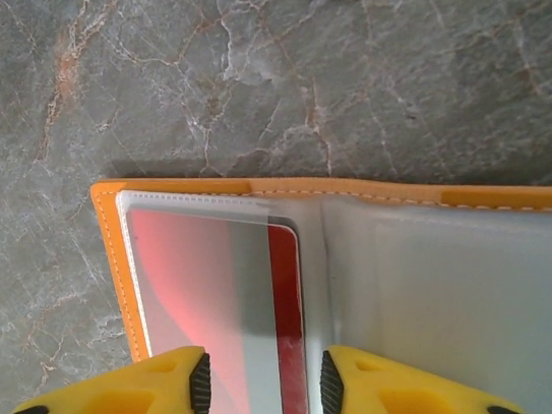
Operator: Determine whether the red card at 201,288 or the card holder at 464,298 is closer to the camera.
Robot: The card holder
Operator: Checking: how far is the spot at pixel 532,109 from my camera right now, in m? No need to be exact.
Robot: 0.07 metres
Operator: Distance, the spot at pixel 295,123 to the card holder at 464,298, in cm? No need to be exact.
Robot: 5 centimetres
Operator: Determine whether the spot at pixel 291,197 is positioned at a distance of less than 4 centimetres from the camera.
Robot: No
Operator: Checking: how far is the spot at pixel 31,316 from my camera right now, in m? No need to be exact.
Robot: 0.19 metres
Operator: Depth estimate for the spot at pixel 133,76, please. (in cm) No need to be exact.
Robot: 11 centimetres
